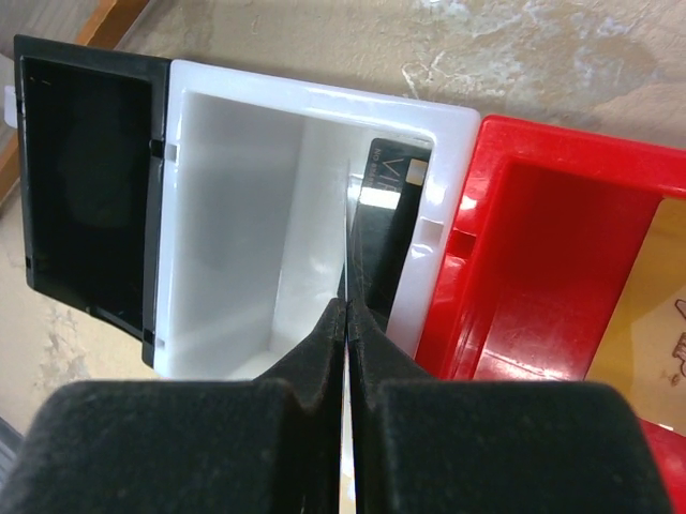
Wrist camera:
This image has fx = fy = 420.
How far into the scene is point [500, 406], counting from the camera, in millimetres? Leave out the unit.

33

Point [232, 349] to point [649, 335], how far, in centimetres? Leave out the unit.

20

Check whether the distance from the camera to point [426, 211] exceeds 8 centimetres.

Yes.

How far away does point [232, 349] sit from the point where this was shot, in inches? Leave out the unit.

9

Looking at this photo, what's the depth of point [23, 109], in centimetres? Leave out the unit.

22

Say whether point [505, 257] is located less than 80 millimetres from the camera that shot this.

No.

